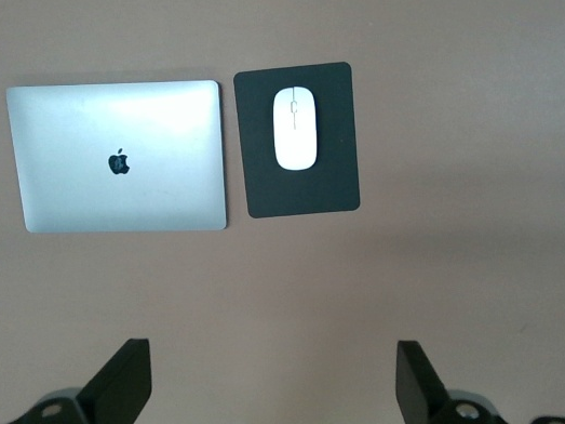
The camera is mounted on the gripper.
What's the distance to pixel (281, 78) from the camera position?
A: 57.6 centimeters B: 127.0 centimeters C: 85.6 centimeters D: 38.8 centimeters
A
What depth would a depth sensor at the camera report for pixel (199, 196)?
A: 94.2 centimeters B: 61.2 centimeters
B
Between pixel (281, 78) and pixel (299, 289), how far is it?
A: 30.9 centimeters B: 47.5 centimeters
A
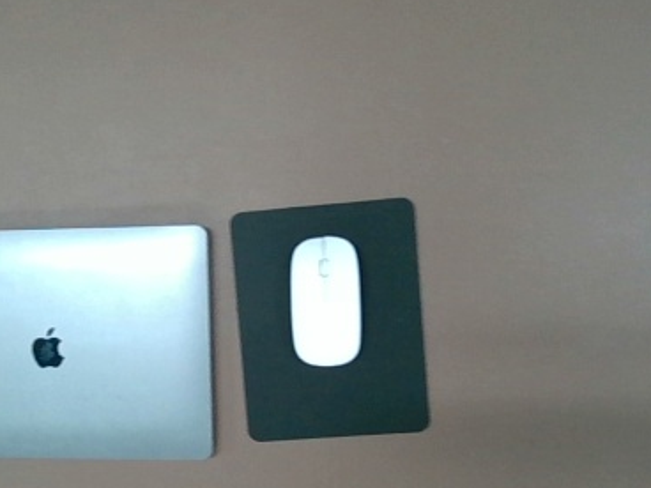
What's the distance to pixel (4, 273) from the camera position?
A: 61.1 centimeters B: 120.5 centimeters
A
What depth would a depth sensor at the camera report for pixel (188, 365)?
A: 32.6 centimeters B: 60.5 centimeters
B
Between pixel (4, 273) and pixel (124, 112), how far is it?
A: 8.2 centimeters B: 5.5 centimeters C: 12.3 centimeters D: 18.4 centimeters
D
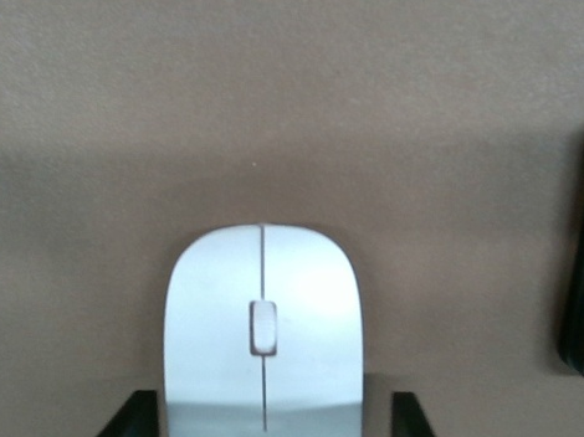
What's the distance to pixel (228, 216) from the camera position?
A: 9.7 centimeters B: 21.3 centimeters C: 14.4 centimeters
C
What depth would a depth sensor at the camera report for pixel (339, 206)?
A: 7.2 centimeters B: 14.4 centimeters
B
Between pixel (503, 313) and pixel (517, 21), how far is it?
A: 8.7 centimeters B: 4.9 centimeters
A
